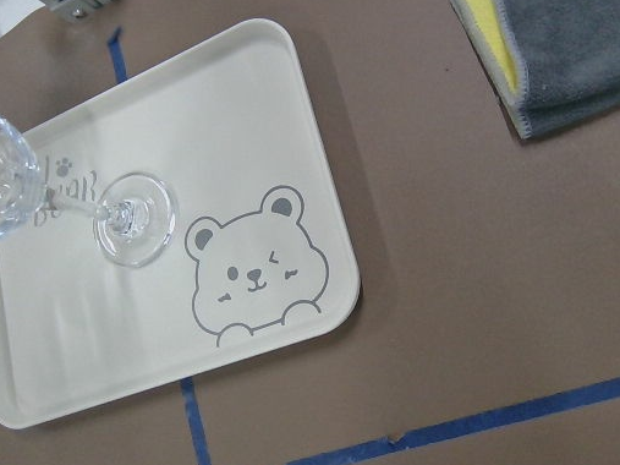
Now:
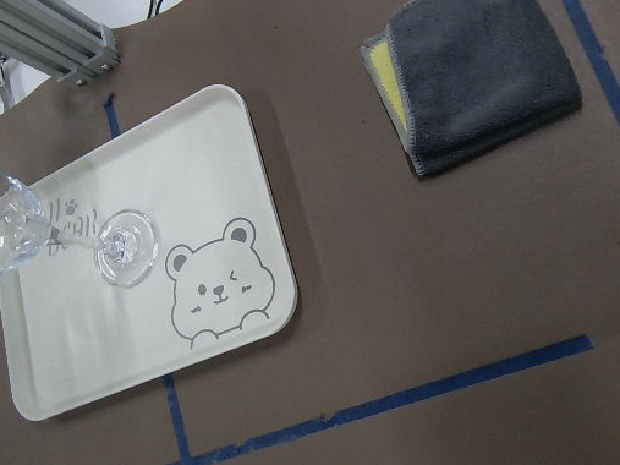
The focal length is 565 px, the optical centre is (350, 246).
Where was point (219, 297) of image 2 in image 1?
[255, 284]
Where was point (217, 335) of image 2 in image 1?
[251, 331]
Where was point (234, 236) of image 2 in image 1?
[275, 209]
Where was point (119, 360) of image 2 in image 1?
[123, 357]
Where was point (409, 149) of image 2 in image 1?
[515, 104]
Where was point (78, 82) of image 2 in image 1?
[76, 13]
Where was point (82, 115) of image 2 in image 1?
[79, 55]
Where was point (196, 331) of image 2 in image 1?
[224, 324]
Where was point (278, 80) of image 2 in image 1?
[334, 16]
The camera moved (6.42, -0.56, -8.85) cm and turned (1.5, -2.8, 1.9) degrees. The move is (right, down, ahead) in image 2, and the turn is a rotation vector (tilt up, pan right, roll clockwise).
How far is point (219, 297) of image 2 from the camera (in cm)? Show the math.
Same point in image 1: (255, 284)
Lens distortion: small
Without the rotation = (255, 284) rotated by (-1.5, 2.8, -1.9) degrees = (285, 301)
Parallax in x = 285 - 219 = 66 px
Pixels from centre = 285 - 350 = -65 px
Depth = (focal length * move right - pixels from centre * move ahead) / parallax = (565 * 6.42 - (-65) * (-8.85)) / 66 = (3627.3 - 575.25) / 66 = 3052.05 / 66 = 46.2 cm
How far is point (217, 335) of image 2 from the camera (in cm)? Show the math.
Same point in image 1: (251, 331)
Lens distortion: small
Without the rotation = (251, 331) rotated by (-1.5, 2.8, -1.9) degrees = (282, 348)
Parallax in x = 282 - 217 = 65 px
Pixels from centre = 282 - 350 = -68 px
Depth = (focal length * move right - pixels from centre * move ahead) / parallax = (565 * 6.42 - (-68) * (-8.85)) / 65 = (3627.3 - 601.8) / 65 = 3025.5 / 65 = 46.5 cm
